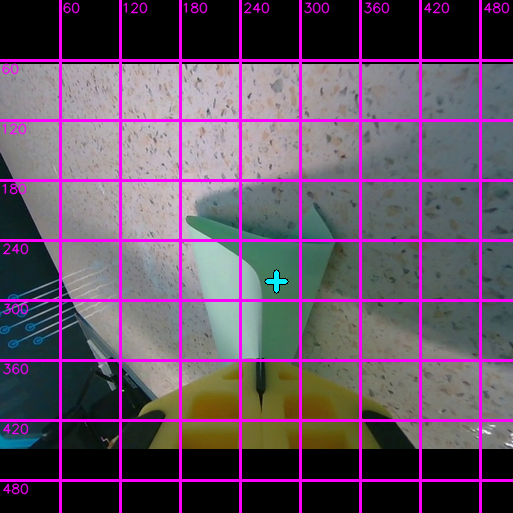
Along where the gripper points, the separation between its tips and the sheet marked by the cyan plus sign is 4.0 cm.
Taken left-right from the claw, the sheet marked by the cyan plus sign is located 0.6 cm to the right.
